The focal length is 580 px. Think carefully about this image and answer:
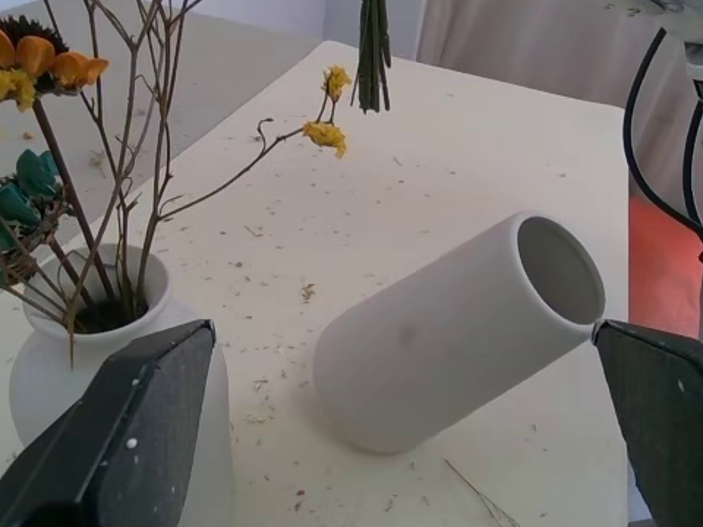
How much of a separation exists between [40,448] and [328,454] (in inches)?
9.93

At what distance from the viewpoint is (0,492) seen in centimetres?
5.8

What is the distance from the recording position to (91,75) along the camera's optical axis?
153mm

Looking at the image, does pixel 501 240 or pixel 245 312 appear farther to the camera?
pixel 245 312

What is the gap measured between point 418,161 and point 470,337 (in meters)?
0.354

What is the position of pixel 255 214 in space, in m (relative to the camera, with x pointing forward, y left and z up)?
(0.466, 0.076, 0.039)

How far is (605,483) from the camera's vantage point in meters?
0.305

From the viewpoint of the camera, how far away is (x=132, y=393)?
0.228 ft

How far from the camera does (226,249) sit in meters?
0.426

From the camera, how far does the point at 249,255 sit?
0.423m

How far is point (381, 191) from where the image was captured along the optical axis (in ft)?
1.690

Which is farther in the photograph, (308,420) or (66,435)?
(308,420)

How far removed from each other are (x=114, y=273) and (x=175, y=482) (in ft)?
0.424

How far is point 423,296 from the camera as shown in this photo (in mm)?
258

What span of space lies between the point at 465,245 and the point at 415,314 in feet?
0.123

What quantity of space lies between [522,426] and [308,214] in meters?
0.237

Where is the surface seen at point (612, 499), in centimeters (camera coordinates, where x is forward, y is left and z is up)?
(29.7, -13.8, -12.5)

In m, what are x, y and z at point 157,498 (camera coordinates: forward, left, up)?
(0.072, 0.025, -0.030)

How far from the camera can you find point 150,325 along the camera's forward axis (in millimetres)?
182

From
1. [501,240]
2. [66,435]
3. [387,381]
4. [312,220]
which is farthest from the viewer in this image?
[312,220]

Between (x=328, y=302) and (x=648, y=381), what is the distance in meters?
0.312

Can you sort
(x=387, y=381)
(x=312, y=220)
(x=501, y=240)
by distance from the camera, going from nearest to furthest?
(x=501, y=240)
(x=387, y=381)
(x=312, y=220)
